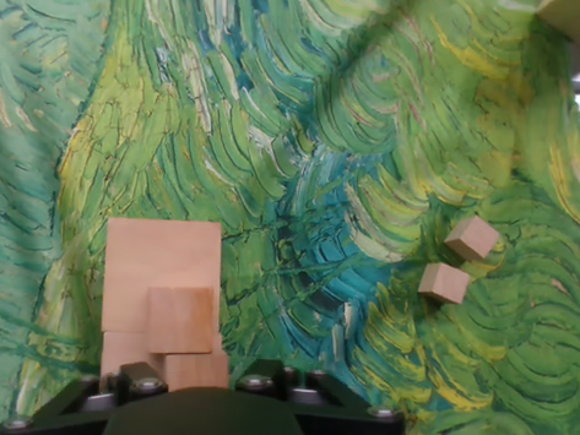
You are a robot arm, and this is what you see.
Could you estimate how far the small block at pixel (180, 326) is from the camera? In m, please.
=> About 0.258 metres.
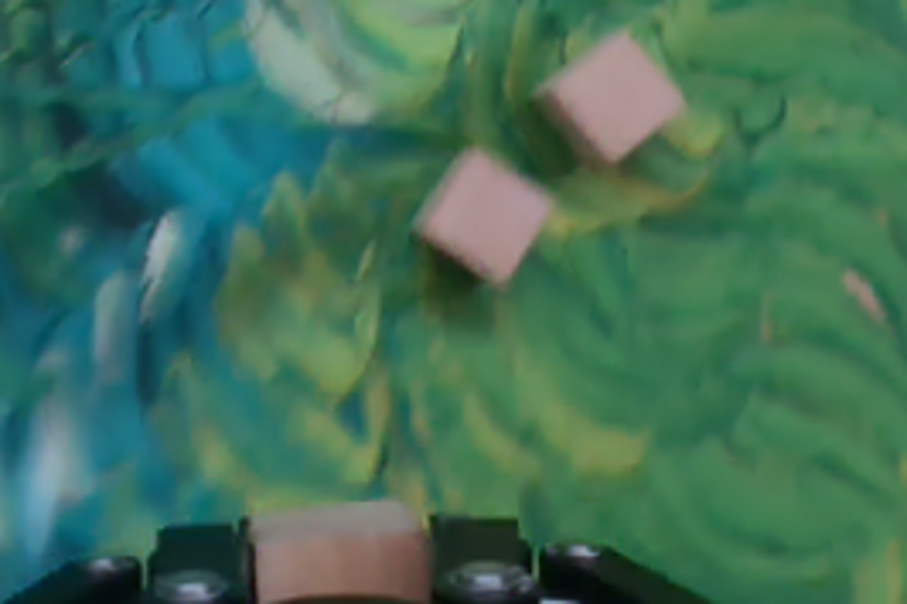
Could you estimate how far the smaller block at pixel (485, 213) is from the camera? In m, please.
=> About 0.306 metres.
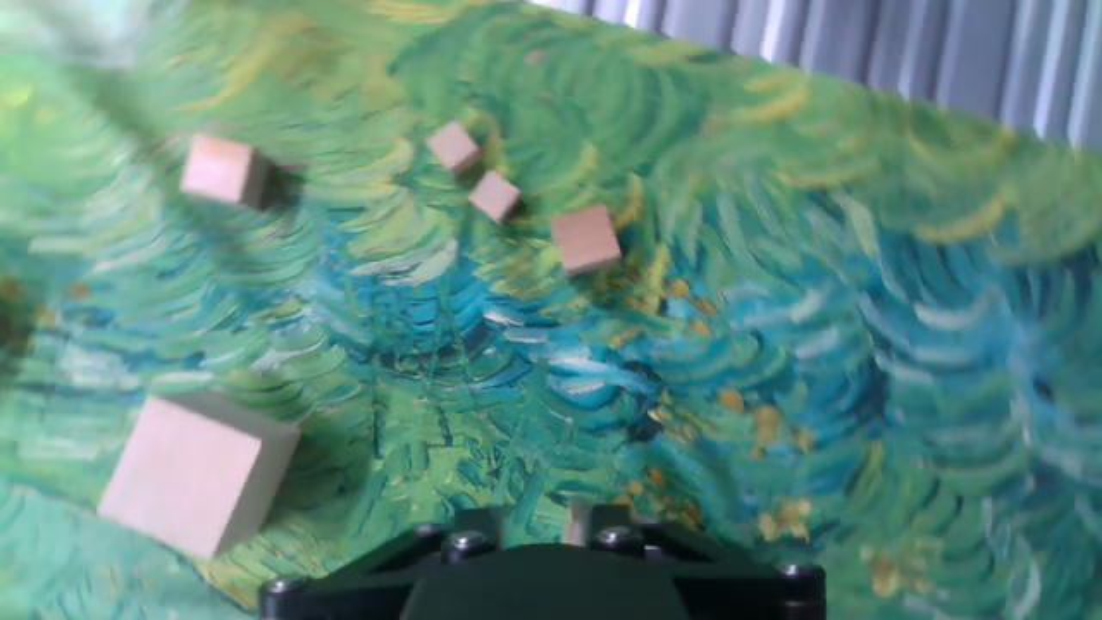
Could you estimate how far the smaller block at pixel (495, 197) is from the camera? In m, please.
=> About 0.415 metres.
